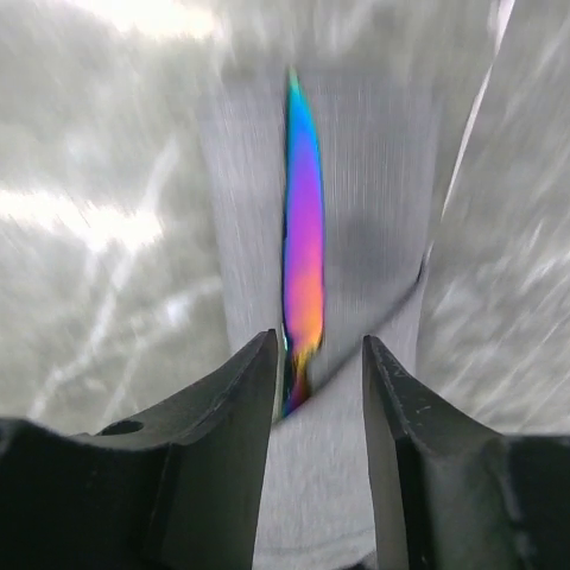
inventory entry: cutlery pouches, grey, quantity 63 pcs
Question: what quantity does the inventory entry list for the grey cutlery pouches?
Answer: the entry lists 63 pcs.

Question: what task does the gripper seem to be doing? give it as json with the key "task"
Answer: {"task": "probably picking up or placing a piece of cutlery on a grey fabric-like item"}

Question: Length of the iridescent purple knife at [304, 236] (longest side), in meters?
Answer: 0.139 m

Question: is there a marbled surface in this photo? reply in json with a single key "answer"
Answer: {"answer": "yes"}

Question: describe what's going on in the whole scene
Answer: a shiny rainbow-coloured blade lies on a flat grey piece of what looks like fabric, on top of a grey marbled surface with white veins. two dark gripper fingers reach in from the bottom, and bright light reflects off the surface on the left.

